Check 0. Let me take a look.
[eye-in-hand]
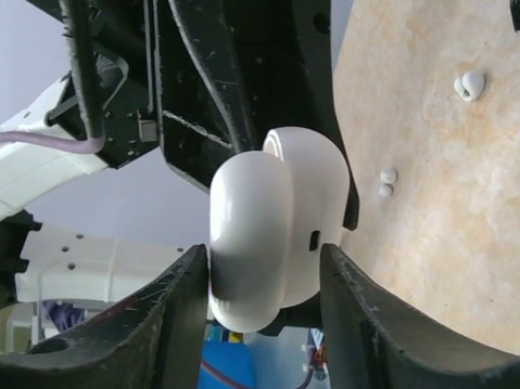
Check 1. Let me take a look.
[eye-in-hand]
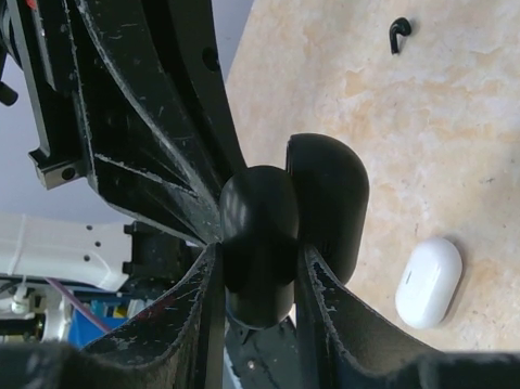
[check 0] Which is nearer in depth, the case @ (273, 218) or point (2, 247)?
the case @ (273, 218)

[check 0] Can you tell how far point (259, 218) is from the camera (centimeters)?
13.0 centimetres from the camera.

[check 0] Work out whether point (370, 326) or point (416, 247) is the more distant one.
The farther one is point (416, 247).

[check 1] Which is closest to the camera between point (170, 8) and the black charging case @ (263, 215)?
I'd say the black charging case @ (263, 215).

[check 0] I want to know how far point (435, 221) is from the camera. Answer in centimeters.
About 39.2 centimetres from the camera.

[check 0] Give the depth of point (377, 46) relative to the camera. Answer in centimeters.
It's roughly 55.2 centimetres from the lens.

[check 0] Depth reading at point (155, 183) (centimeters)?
That's 78.5 centimetres.

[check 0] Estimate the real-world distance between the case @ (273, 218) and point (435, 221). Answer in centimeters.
approx 29.9 centimetres

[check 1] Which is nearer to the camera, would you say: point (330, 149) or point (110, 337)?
That's point (110, 337).

